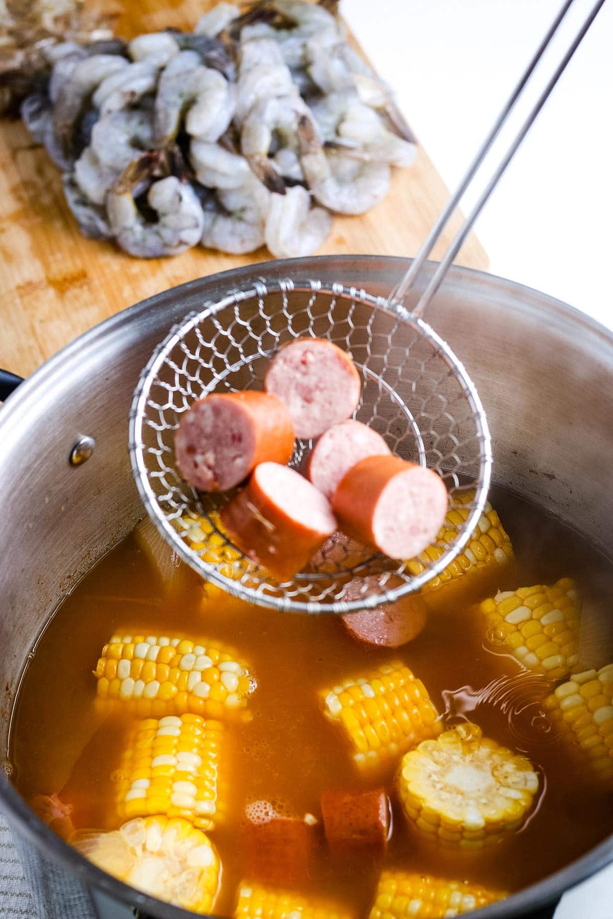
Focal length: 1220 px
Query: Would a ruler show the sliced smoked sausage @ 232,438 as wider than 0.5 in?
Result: yes
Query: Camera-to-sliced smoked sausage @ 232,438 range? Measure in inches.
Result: Depth: 16 in.
